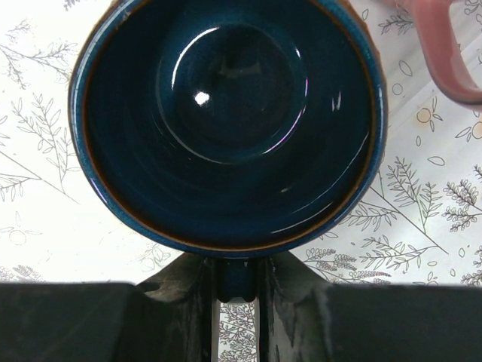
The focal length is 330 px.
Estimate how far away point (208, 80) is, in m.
0.120
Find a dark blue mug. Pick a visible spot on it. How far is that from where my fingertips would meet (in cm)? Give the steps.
Where the fingertips would meet: at (237, 225), depth ≈ 14.9 cm
Dark blue mug: at (228, 105), depth ≈ 12.4 cm
Forward = object depth − fingertip depth = 12.4 − 14.9 = -2.5 cm
Right of the fingertips ≈ -0.3 cm
Down from the fingertips ≈ -4.8 cm
Straight-line distance = √(forward² + right² + down²) = √((-2.5)² + (-0.3)² + (-4.8)²) = 5.4 cm
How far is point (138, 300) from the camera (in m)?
0.037
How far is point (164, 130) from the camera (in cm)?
11.7
